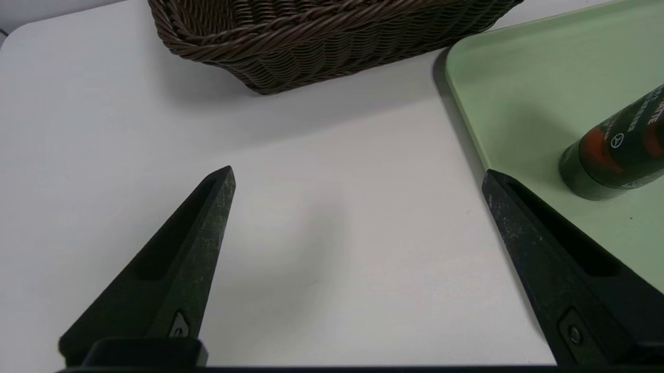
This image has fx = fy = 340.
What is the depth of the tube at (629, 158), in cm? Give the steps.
True size ≈ 4.6 cm
Edge pixels: (605, 119), (646, 184)
Size in pixels = √((646 − 605)² + (184 − 119)²) = 77 px
Depth = focal length × true size / size in pixels = 340 × 4.6 / 77 = 20.3 cm
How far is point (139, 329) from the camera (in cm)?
6.2
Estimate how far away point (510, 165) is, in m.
0.261
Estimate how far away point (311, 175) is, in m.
0.274
